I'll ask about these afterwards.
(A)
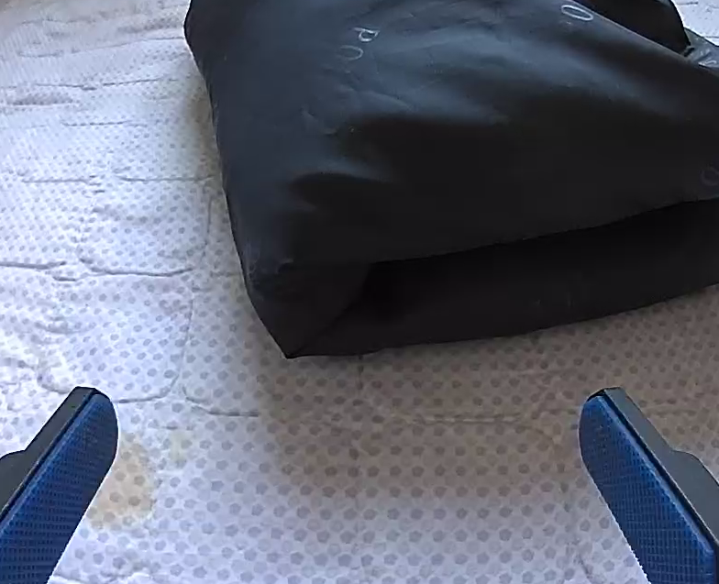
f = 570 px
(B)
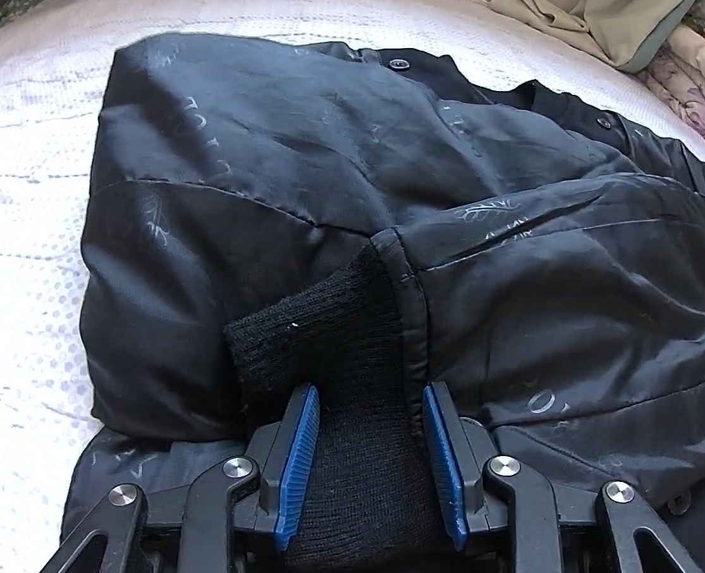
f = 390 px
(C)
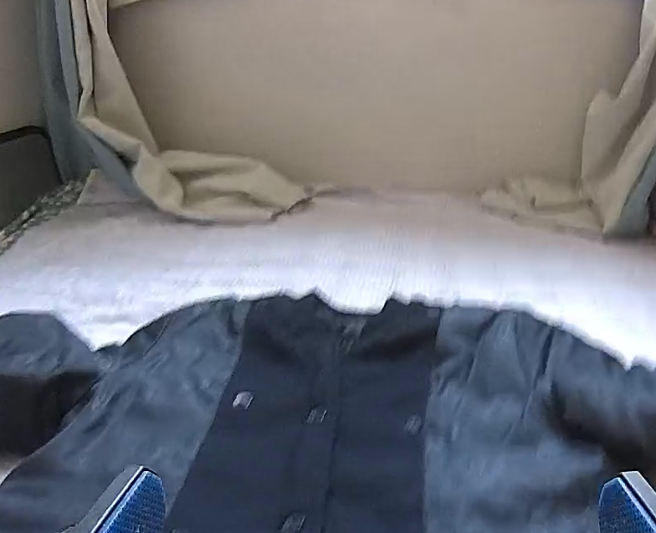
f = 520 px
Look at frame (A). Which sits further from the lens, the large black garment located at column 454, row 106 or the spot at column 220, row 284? spot at column 220, row 284
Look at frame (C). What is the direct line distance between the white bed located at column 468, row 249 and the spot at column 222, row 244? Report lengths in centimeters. 40.2
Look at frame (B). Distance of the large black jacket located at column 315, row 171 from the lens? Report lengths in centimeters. 12.5
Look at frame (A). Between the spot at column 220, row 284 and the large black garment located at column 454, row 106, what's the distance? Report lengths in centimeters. 14.0
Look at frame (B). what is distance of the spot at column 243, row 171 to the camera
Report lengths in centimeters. 11.7
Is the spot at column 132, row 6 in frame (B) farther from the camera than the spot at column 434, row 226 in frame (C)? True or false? False.
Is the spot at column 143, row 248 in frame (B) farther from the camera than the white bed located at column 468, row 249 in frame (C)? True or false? False.
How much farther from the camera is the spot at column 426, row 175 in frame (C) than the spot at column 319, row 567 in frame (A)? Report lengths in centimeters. 92.2
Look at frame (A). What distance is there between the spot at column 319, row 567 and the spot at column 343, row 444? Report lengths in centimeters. 4.7
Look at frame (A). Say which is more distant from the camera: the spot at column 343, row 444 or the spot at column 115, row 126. spot at column 115, row 126
